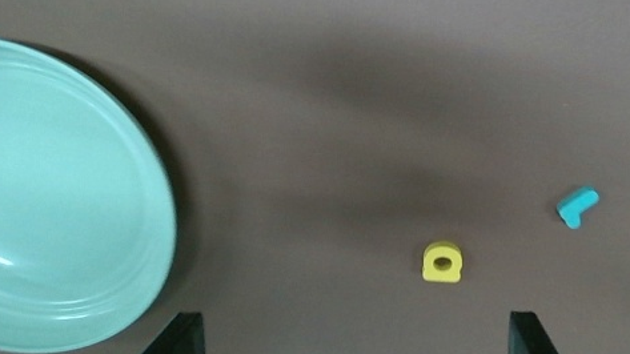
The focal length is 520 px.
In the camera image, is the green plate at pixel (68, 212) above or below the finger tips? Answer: above
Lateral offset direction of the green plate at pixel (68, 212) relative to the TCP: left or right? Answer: left
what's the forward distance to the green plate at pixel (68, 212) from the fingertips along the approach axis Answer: 6.0 in
